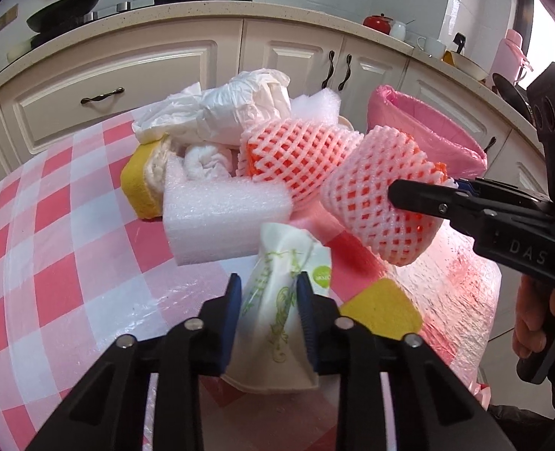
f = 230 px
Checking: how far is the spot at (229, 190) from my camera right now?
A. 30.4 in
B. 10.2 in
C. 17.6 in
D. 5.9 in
D.
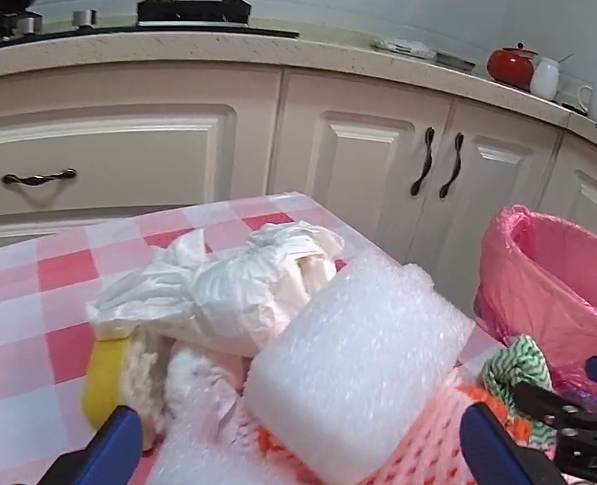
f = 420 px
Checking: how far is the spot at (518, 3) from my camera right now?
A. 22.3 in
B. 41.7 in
B.
